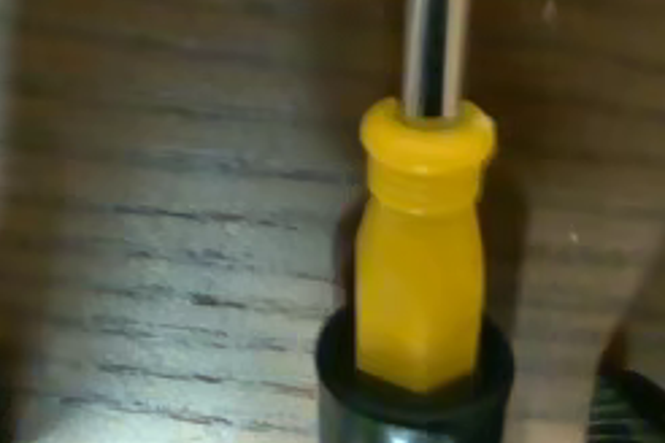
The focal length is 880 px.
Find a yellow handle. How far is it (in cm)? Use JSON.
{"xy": [420, 239], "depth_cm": 7.1}
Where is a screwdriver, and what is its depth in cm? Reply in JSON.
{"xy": [425, 128], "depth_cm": 7.0}
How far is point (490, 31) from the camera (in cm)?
7.5
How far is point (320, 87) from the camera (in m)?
0.08
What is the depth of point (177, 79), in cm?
7.8
